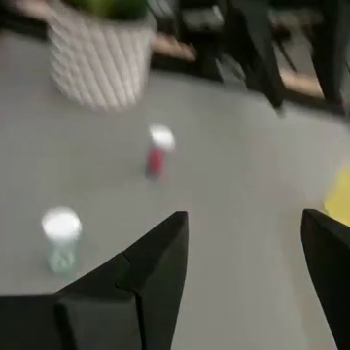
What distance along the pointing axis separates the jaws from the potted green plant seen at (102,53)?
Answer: About 12.7 inches.
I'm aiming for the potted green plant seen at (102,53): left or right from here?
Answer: Left.
